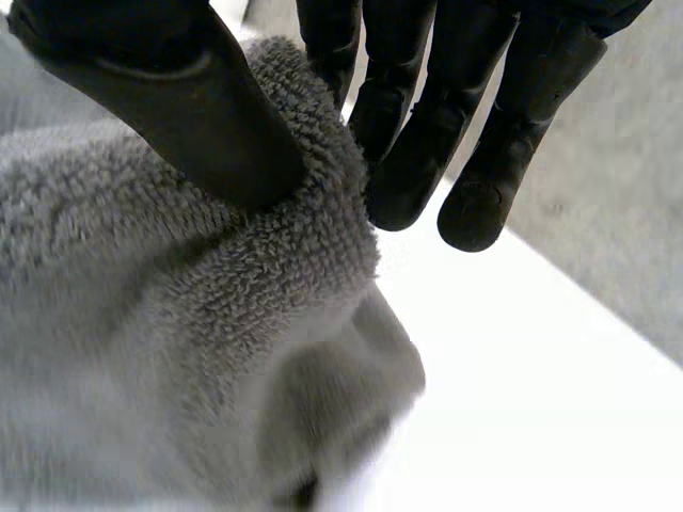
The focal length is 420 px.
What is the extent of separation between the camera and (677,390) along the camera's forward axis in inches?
21.54

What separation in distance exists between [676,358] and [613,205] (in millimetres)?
230

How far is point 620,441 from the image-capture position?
1.510ft

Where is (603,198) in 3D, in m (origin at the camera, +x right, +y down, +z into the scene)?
(0.379, -0.077, 0.595)

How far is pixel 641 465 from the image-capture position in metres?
0.45

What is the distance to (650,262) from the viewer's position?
576mm

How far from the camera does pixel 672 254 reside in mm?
559

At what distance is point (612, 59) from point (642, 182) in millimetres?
172

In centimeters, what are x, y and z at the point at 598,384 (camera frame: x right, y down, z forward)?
(31.6, 16.1, 50.6)

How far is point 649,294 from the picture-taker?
0.58 meters

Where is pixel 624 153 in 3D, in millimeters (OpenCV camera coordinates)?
(393, -136, 570)

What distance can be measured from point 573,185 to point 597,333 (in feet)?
0.71

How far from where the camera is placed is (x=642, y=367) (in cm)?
55.5

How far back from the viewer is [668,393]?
539 mm

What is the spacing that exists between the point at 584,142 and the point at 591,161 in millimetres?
30

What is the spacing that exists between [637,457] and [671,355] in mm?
204

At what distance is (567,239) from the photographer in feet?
2.08

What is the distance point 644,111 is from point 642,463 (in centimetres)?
43.4
